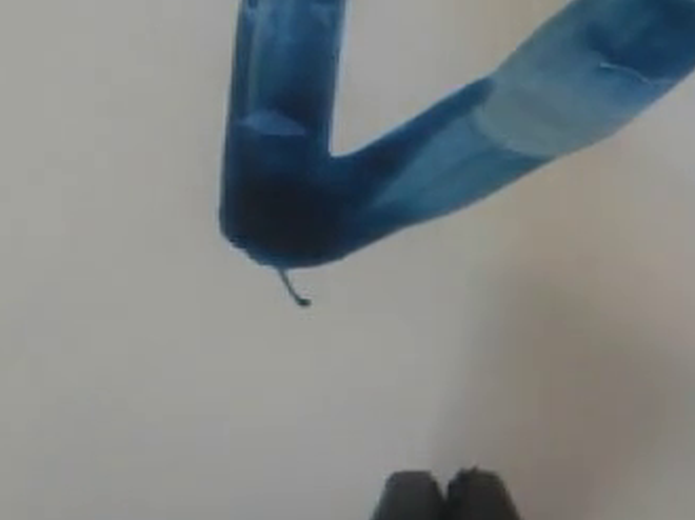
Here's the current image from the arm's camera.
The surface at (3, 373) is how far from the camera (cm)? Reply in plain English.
Around 14.8 cm.
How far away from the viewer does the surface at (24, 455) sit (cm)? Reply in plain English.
The depth is 14.4 cm.
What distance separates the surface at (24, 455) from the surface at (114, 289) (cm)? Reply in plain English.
Looks like 2.6 cm.
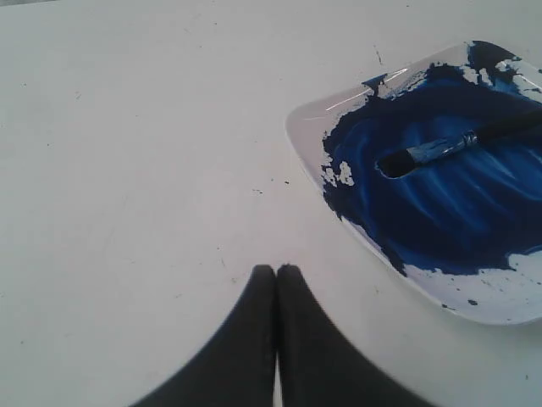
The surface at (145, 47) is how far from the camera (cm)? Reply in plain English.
Around 51.4 cm.
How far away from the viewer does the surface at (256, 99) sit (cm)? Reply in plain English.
The depth is 41.7 cm.
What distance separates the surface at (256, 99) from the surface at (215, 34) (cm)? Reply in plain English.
Looks like 15.9 cm.
